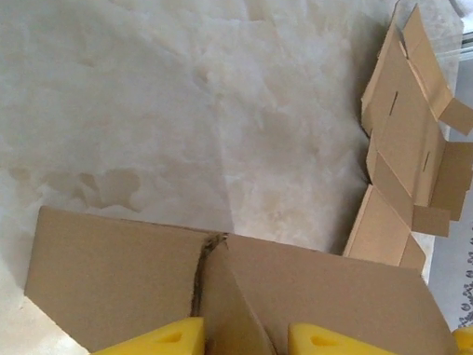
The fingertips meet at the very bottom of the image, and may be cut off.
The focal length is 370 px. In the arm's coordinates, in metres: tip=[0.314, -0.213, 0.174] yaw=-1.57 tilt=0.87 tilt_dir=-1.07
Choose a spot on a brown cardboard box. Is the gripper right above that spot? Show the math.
Brown cardboard box: pixel (112, 279)
Going straight down, the gripper lands at: (246, 339)
Gap right in the picture ≈ -0.005 m
Gap up in the picture ≈ 0.003 m
Picture right, in the arm's axes = (cos(yaw), sin(yaw)) = (cos(-1.57), sin(-1.57)) = (0.001, -1.000)
Picture up, in the arm's axes = (-sin(yaw), cos(yaw)) = (1.000, 0.001)
Move = gap right · picture right + gap up · picture up = -0.005 · (0.001, -1.000) + 0.003 · (1.000, 0.001) = (0.003, 0.005) m
Target = tip + move = (0.314, -0.213) + (0.003, 0.005) = (0.317, -0.208) m
Length of the move = √(0.003² + 0.005²) = 0.006 m
Lined up (within 0.02 m)? 0.006 < 0.02, so yes
